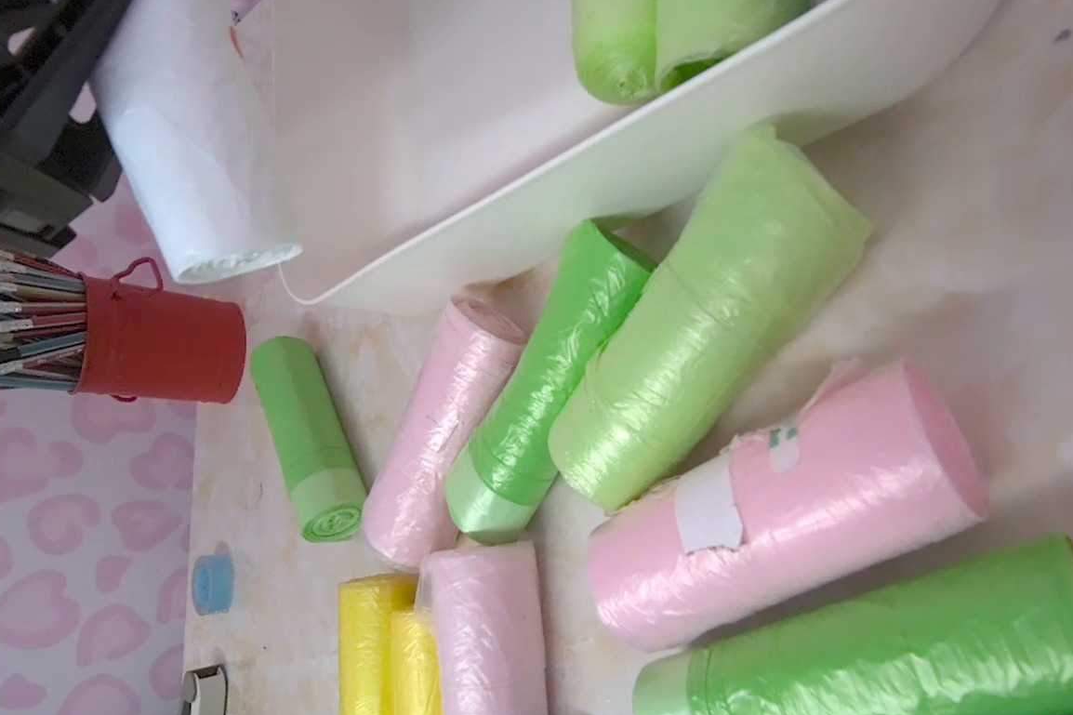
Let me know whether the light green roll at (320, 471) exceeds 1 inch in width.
yes

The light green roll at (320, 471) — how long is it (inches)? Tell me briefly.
Estimated 5.8 inches.

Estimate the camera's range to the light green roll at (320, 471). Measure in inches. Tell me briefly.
About 16.1 inches from the camera.

